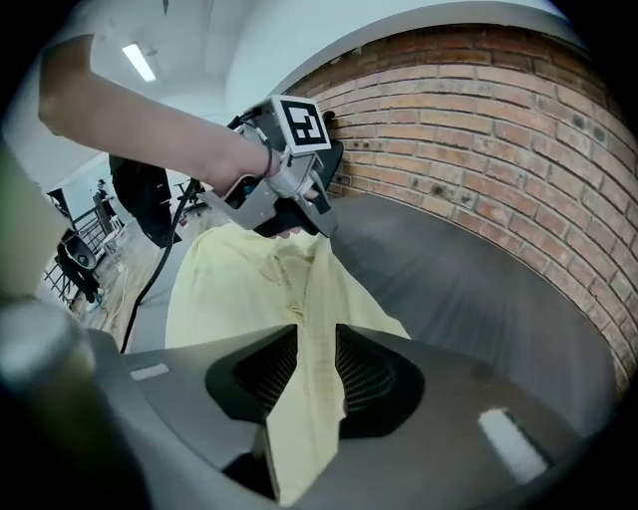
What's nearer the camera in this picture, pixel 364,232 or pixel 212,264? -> pixel 212,264
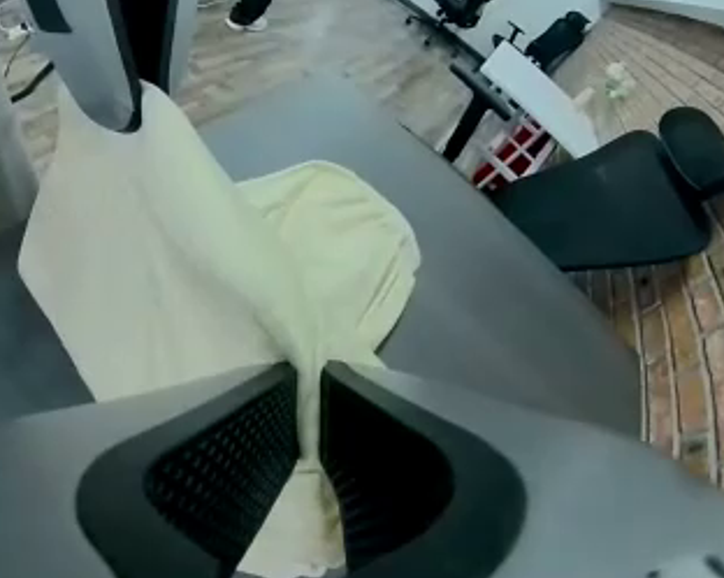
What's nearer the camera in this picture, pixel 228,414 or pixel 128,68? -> pixel 228,414
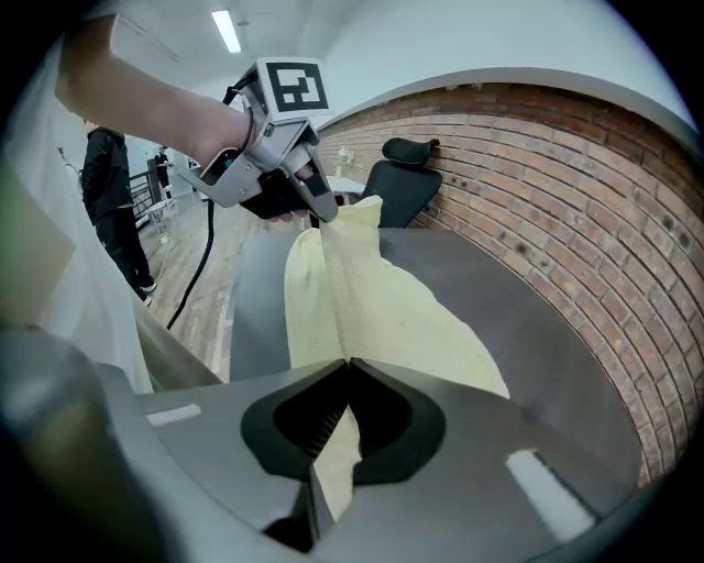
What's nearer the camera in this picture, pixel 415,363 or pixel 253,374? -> pixel 253,374
